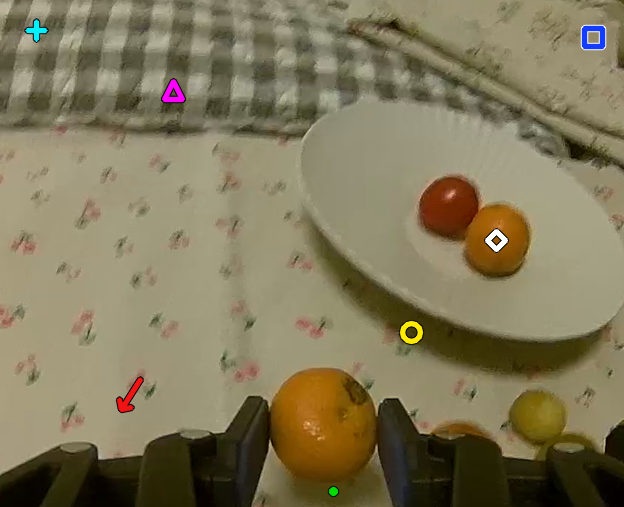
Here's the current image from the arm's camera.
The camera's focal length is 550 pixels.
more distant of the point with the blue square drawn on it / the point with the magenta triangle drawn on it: the point with the blue square drawn on it
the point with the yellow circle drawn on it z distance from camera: 28 cm
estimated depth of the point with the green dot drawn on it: 21 cm
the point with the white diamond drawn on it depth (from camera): 30 cm
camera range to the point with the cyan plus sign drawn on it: 33 cm
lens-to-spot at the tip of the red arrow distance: 21 cm
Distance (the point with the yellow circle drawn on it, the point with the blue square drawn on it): 45 cm
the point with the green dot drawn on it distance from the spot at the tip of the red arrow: 9 cm
